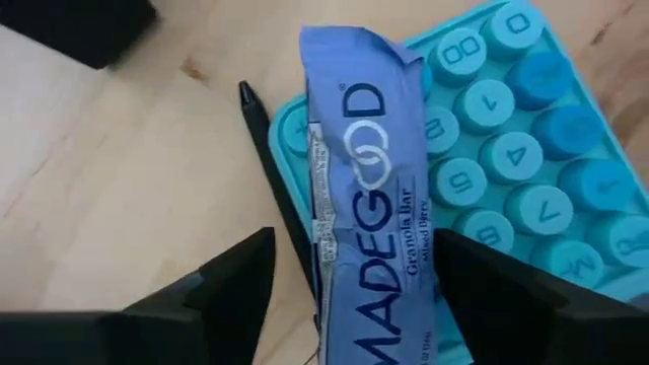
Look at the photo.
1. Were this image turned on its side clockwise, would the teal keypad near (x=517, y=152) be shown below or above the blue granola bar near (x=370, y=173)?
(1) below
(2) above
(1) below
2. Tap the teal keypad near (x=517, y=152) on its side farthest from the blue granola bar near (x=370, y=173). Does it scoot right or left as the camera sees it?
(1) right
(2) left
(2) left
